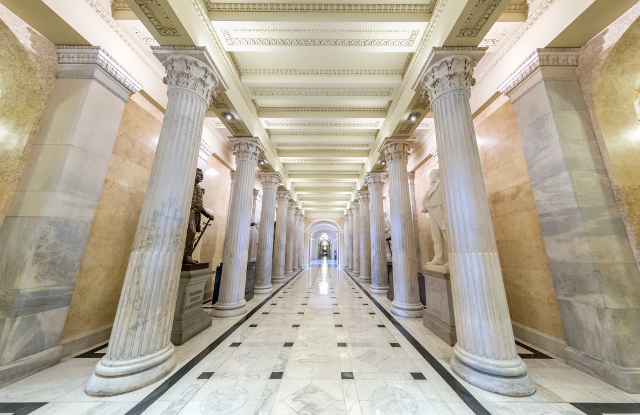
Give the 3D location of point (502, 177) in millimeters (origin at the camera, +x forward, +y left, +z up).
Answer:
(3945, -3395, 566)

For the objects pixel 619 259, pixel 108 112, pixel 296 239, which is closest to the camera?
pixel 619 259

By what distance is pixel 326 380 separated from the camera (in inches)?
93.6

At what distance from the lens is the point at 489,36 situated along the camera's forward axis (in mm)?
3770

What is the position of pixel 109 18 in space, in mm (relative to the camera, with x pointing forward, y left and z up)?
(3367, 3327, 2990)

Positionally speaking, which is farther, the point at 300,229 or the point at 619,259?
the point at 300,229

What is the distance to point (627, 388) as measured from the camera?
2.19 m

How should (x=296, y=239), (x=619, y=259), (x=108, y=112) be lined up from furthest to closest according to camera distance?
(x=296, y=239) > (x=108, y=112) > (x=619, y=259)

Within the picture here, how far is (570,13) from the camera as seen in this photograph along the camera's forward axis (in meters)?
2.79

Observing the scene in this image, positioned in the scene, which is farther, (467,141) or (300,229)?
(300,229)

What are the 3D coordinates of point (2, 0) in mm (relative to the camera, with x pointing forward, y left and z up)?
(2537, 3786, 2466)

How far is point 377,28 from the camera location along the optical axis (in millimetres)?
3748

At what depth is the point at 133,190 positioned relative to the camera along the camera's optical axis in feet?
13.1

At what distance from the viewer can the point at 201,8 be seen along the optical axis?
11.0 feet

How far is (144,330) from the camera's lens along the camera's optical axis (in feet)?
7.80

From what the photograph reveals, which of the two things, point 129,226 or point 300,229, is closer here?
point 129,226

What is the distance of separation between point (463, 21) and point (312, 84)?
117 inches

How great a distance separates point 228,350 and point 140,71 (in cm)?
506

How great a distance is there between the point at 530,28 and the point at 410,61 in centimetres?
180

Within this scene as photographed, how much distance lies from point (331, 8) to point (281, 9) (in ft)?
2.71

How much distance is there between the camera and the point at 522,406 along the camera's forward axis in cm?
197

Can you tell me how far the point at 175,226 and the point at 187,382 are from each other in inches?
69.1

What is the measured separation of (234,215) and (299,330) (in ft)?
9.91
